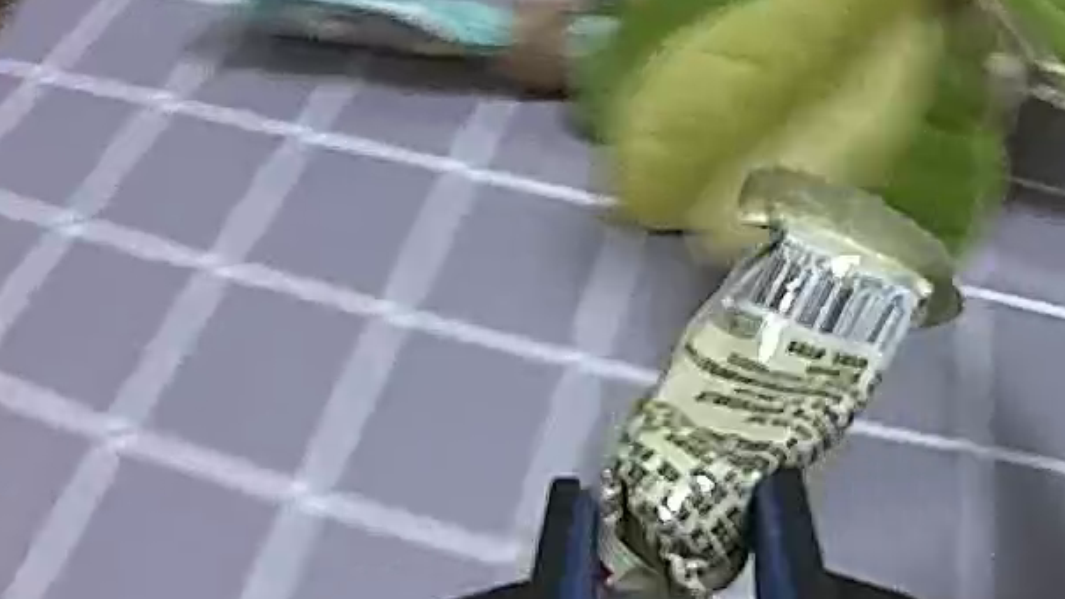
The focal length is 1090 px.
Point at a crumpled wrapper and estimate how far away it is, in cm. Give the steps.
Location: (764, 400)
Edge pixels: (672, 350), (831, 448)
Apparent size = sqrt((831 - 672)**2 + (448 - 350)**2) = 187 px
Actual size ~ 2.4 cm
Distance from the camera = focal length * actual size / apparent size = 1090 * 2.4 / 187 = 14.0 cm
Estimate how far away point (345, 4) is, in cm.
21.5
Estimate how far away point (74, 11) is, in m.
0.229
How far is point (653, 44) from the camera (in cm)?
20.7
